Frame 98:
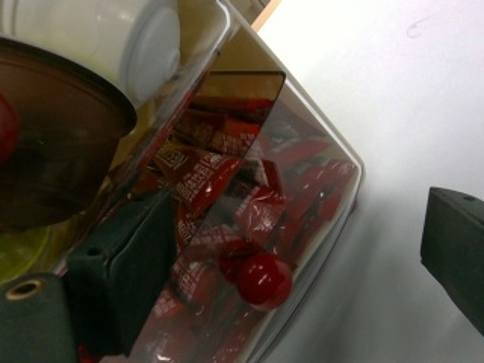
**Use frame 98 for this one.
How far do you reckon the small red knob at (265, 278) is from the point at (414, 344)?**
The small red knob at (265, 278) and the point at (414, 344) are 6.2 centimetres apart.

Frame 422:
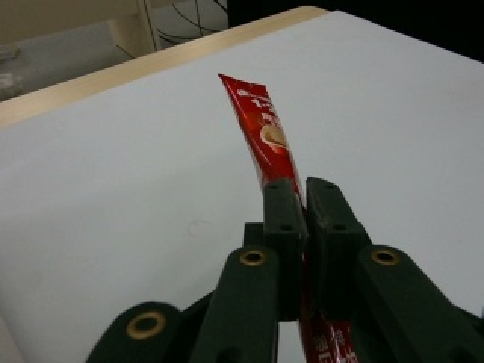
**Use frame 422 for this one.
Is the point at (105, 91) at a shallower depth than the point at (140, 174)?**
No.

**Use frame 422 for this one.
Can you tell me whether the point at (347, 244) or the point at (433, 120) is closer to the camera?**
Comparing how far the point at (347, 244) and the point at (433, 120) are from the camera, the nearer is the point at (347, 244).

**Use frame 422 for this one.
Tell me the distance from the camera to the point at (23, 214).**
The camera is separated from the point at (23, 214) by 23.9 centimetres.

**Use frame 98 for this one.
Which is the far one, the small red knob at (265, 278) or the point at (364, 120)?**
Seen from the camera, of the small red knob at (265, 278) and the point at (364, 120) the further one is the point at (364, 120).

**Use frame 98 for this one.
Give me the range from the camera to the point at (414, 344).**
In camera coordinates, the point at (414, 344) has a depth of 11.1 centimetres.

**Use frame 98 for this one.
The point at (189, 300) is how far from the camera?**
The z-distance from the camera to the point at (189, 300) is 11.3 centimetres.

